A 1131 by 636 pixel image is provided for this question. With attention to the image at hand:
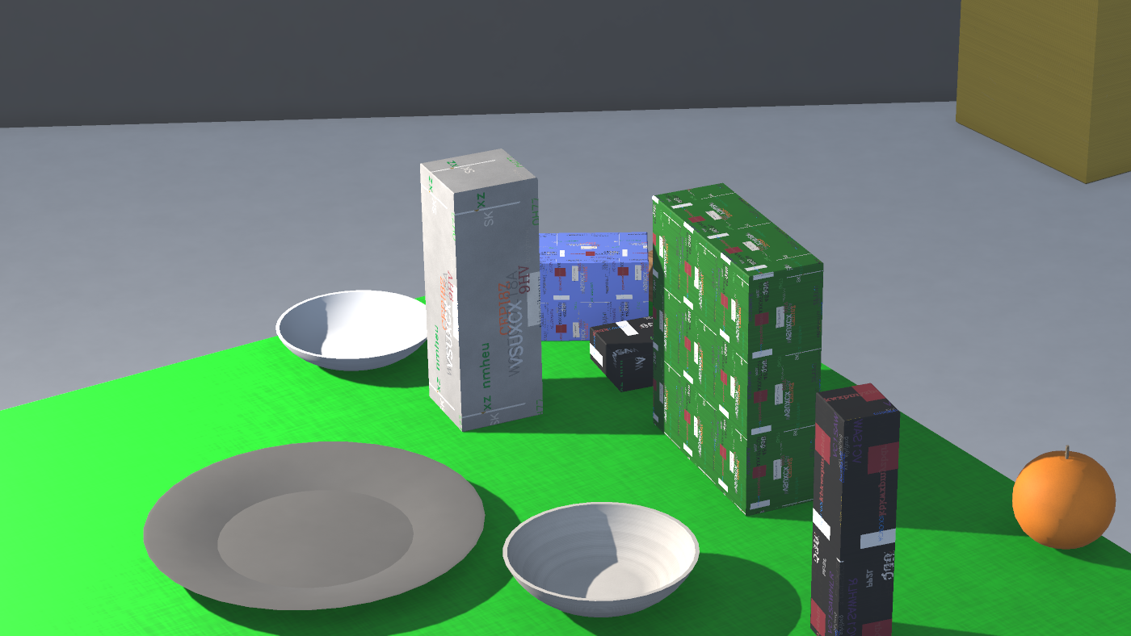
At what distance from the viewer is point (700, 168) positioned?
503.7cm

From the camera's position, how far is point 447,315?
2206mm

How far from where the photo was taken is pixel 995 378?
4.266 meters

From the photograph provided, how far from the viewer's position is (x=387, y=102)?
207.71 inches

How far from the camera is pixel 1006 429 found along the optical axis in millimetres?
4117

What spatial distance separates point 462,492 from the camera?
6.907 ft

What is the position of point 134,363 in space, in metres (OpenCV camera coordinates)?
(-0.667, 0.071, 4.360)

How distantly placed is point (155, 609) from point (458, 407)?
1.109 feet

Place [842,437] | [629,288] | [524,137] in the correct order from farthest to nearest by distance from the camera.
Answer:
1. [524,137]
2. [629,288]
3. [842,437]

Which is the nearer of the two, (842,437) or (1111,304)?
(842,437)

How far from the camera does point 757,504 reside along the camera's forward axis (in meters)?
2.097

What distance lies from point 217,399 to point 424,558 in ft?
1.093

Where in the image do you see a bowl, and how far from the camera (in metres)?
[601,557], 2.037 metres

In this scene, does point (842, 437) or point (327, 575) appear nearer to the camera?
point (842, 437)

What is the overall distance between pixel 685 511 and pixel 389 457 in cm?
23.3

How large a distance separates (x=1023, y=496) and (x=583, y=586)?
0.323 meters

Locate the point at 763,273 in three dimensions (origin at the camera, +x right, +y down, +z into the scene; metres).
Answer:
(0.142, -0.032, 2.018)

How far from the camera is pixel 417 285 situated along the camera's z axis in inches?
181.31
